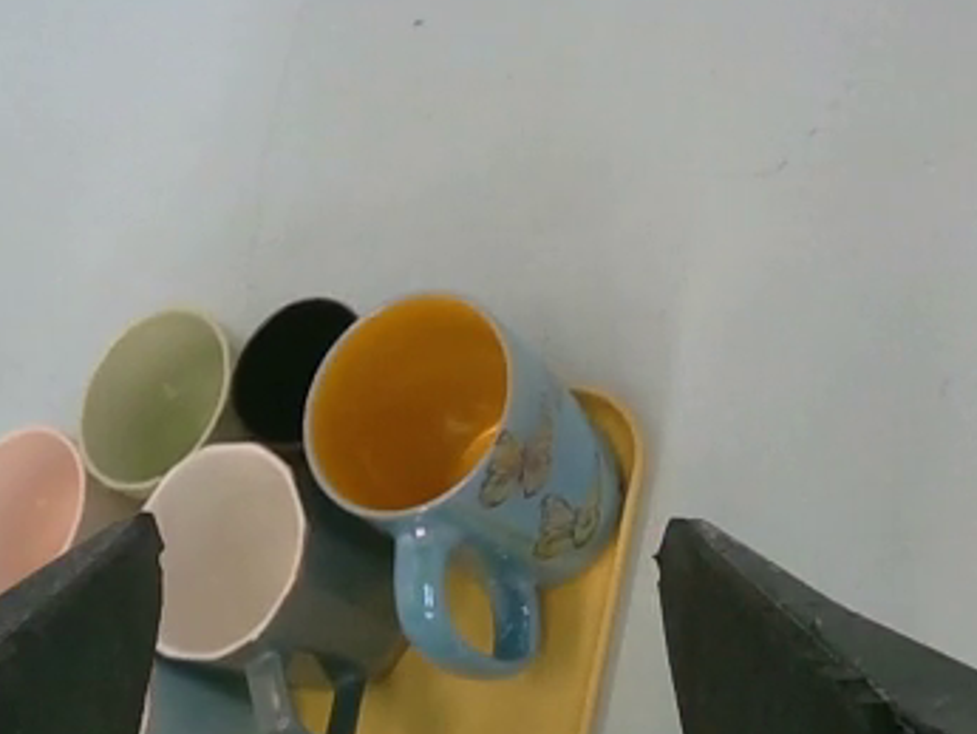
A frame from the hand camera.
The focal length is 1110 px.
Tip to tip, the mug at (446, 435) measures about 5.0in.
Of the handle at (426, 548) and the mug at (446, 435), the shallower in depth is the handle.
